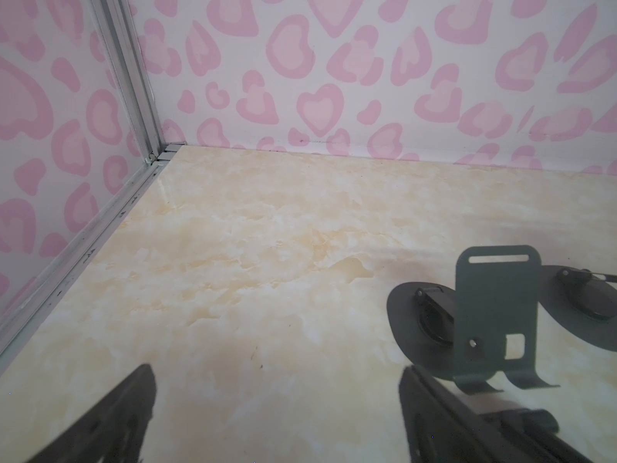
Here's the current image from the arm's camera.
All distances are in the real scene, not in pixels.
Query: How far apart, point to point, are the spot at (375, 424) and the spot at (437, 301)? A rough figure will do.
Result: about 0.10 metres
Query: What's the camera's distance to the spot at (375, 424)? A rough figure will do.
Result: about 0.18 metres
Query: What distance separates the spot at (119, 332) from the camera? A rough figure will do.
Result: about 0.19 metres
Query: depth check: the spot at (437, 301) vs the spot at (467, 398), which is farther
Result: the spot at (437, 301)
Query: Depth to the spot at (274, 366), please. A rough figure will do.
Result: about 0.19 metres
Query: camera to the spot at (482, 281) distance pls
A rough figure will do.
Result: about 0.18 metres
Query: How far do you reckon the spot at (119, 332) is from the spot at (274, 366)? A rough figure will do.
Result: about 0.13 metres
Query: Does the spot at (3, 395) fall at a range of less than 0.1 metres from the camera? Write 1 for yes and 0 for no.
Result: 0
